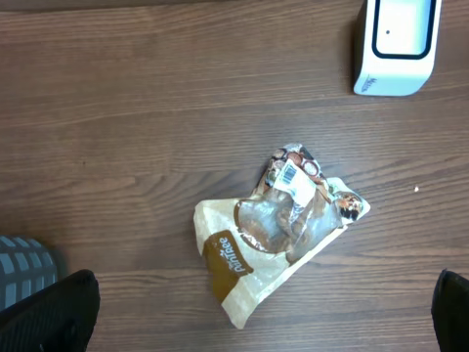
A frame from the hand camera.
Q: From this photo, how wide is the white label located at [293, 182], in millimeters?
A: 29 mm
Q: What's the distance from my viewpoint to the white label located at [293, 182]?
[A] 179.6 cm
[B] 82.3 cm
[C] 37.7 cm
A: C
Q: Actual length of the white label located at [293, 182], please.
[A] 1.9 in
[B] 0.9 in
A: A
